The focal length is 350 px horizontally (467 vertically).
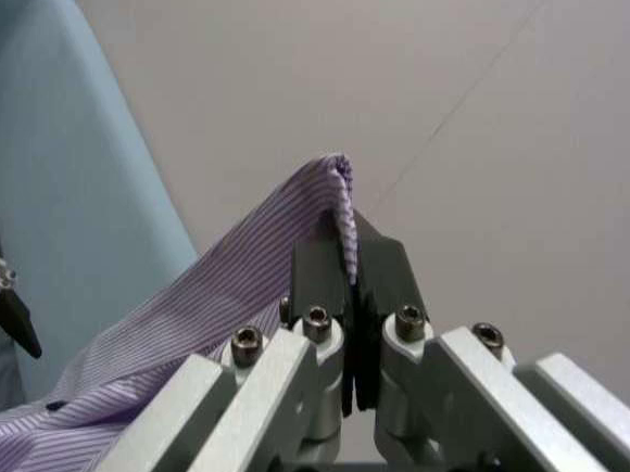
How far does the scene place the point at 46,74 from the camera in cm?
101.3

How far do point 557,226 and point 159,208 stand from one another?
0.807 meters

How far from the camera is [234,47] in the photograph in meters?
0.987

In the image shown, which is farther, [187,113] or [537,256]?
[187,113]

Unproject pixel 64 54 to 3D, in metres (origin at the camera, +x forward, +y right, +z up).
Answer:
(1.018, -0.743, 0.403)

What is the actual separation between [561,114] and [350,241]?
2.337ft

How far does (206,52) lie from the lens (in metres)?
1.022

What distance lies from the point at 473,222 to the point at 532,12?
1.171ft

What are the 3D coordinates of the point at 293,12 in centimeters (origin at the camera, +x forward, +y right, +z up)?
(94.1, -5.7, 44.9)

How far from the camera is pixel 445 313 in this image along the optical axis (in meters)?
0.639

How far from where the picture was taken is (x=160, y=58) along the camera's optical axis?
1.091 m

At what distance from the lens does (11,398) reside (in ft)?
2.103

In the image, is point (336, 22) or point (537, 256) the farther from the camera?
point (336, 22)

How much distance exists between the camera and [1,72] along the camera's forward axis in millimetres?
1079

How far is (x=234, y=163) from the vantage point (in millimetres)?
887

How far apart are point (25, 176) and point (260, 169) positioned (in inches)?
24.92

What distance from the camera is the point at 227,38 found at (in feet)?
3.295

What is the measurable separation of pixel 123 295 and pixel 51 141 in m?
0.466

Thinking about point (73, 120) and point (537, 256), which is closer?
point (537, 256)

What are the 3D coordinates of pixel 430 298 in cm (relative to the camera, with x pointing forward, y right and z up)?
(65.2, 21.2, -8.7)

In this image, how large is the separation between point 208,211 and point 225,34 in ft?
1.359
